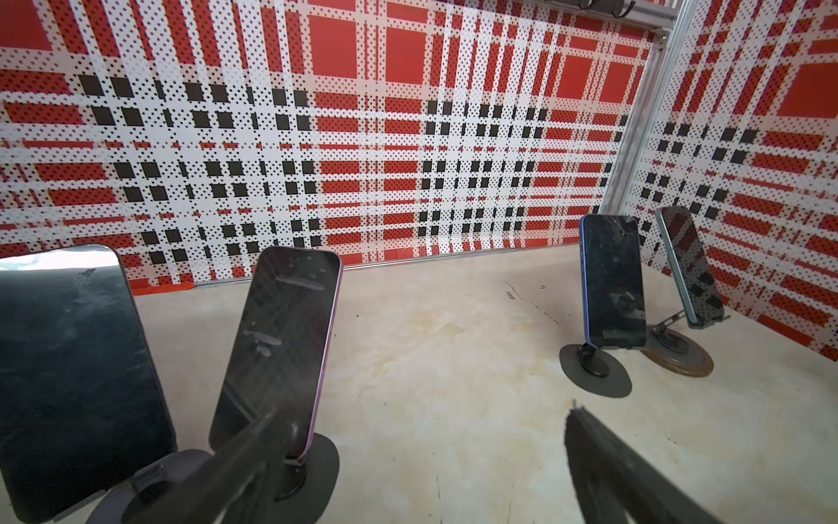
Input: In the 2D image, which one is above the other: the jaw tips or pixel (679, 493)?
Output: the jaw tips
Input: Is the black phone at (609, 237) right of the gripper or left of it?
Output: right
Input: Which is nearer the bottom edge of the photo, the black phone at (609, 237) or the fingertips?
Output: the fingertips
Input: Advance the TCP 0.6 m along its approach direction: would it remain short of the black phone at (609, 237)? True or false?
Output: false
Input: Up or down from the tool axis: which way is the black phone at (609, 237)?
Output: down
